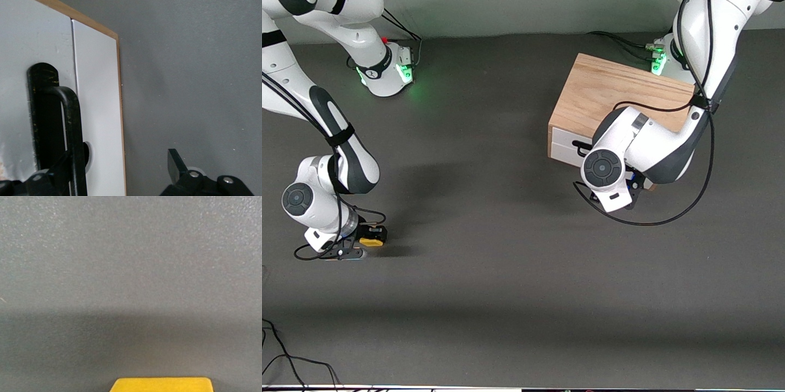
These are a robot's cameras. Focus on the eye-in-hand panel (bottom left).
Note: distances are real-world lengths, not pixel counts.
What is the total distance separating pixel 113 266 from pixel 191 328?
0.166ft

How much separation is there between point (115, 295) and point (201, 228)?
5.4cm

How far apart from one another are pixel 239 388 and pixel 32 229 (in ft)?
0.437

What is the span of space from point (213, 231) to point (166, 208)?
0.026m

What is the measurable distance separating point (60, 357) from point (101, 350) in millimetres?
22

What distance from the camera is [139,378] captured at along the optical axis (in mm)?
148

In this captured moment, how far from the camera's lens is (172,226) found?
0.144 metres

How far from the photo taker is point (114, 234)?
0.149 metres

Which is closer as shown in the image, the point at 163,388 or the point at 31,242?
the point at 163,388

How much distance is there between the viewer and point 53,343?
0.158m

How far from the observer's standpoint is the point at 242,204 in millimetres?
138

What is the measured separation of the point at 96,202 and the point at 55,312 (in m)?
0.059

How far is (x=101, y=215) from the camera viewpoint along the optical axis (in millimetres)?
149

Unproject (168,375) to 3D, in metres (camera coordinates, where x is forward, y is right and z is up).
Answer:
(0.149, 0.020, -0.043)

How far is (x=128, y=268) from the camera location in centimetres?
14.9

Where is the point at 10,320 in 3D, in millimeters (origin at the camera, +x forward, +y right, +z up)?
(161, -61, -14)

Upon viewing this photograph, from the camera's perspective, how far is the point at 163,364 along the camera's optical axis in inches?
5.89

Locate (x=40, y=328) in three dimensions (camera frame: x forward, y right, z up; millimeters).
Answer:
(158, -46, -18)

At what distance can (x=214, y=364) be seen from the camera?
0.145 m
